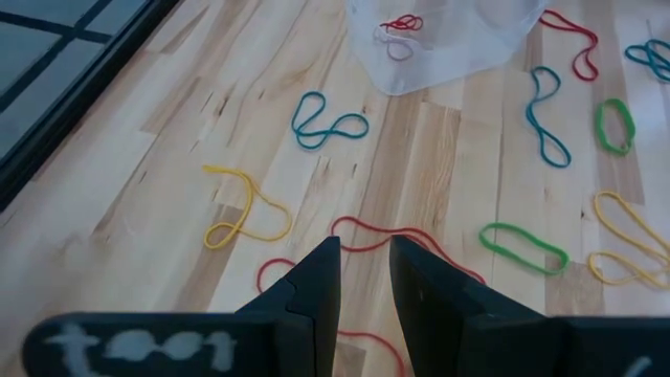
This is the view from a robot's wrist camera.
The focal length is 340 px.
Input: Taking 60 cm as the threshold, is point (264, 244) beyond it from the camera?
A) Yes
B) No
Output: B
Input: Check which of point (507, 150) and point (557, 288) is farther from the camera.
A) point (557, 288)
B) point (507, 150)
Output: B
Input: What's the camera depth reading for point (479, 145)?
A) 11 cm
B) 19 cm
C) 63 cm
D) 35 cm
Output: D
